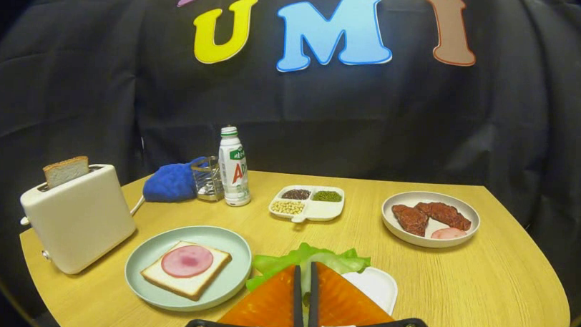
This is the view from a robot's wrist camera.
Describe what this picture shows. An orange-and-black gripper reaches over a wooden table set with a toaster, a plate of bread topped with a pink slice, lettuce, a bottle, a divided dish of beans and a plate of meat, in front of a black curtain with colourful letters.
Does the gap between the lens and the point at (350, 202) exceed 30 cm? yes
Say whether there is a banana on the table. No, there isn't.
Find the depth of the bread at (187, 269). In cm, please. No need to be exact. ~29 cm
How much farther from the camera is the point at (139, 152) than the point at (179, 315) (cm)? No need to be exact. ~89 cm
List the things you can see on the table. Toaster, bread, plates, bottle, blue cloth, divided dish, lettuce, meat, wire basket
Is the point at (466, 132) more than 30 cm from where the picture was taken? yes
